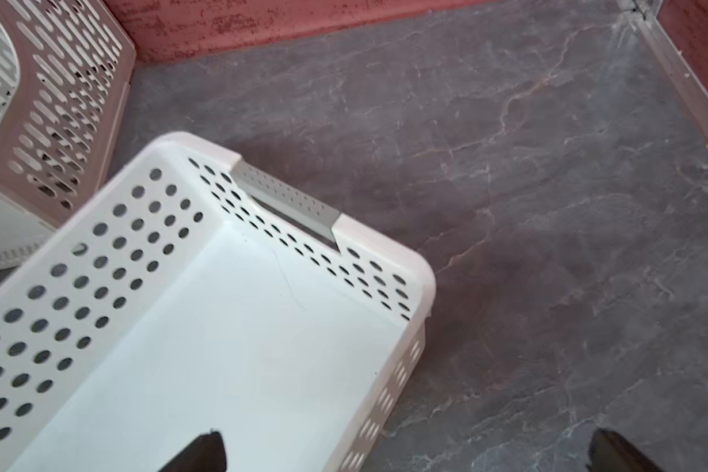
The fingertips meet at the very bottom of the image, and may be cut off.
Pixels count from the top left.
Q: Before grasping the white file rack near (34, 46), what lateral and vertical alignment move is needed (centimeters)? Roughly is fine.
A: left by 30, up by 8
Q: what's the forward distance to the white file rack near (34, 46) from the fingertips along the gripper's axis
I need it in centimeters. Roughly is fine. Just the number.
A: 28
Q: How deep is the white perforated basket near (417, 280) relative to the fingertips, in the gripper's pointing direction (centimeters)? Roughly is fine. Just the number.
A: 9
